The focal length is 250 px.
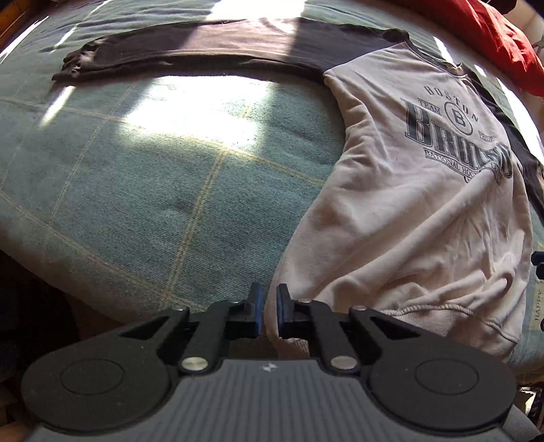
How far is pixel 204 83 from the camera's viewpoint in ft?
0.839

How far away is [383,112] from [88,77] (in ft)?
1.338

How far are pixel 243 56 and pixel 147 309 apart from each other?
11.61 inches

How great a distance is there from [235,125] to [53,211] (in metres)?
0.222

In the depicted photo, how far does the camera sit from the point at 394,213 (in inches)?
8.80

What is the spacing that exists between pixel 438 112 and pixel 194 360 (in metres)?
0.397

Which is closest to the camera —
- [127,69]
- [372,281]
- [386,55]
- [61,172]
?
[372,281]

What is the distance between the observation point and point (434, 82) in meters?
0.297

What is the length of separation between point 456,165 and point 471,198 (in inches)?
1.99

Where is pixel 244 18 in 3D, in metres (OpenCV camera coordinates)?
(-0.040, -0.344, 0.306)

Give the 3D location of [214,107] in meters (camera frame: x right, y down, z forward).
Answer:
(-0.060, -0.132, 0.247)

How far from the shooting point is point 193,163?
0.228 meters

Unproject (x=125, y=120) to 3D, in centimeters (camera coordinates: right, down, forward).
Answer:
(-16.3, -12.4, 23.5)

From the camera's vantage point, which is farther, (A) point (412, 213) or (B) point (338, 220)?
(A) point (412, 213)

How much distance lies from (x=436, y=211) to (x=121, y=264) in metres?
0.321

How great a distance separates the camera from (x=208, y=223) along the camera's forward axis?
8.46 inches

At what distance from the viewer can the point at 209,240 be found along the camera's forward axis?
0.212m

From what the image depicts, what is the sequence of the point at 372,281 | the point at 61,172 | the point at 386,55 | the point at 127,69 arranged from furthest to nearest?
1. the point at 386,55
2. the point at 127,69
3. the point at 61,172
4. the point at 372,281

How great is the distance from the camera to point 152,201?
0.215 meters

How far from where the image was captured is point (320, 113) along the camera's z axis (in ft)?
0.843

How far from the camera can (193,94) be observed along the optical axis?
0.251 m

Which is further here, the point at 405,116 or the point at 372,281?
the point at 405,116

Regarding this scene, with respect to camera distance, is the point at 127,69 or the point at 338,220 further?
the point at 127,69
